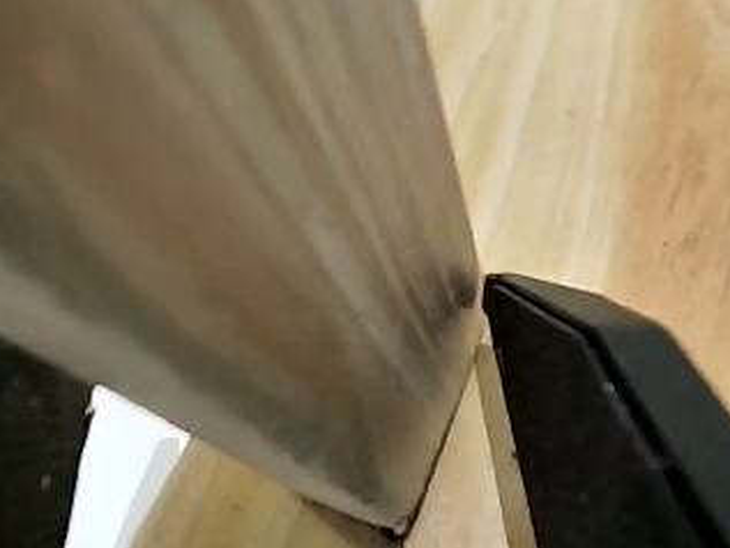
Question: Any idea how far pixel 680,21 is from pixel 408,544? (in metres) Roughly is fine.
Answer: about 0.12 meters

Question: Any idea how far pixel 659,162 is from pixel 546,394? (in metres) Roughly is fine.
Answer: about 0.08 meters

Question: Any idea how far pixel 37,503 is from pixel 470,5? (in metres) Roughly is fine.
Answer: about 0.14 meters

